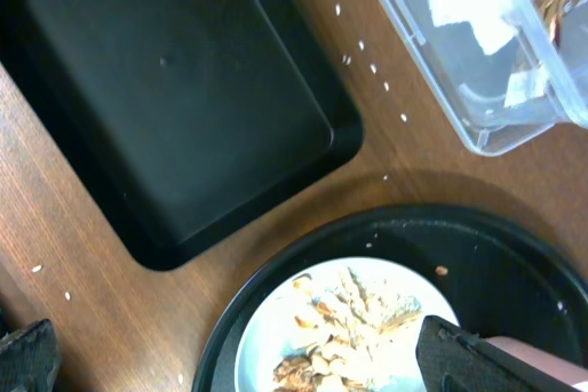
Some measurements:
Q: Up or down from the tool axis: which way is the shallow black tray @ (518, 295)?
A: down
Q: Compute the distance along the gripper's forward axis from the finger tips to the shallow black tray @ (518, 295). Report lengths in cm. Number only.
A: 18.1
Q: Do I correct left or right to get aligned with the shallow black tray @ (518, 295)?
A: right
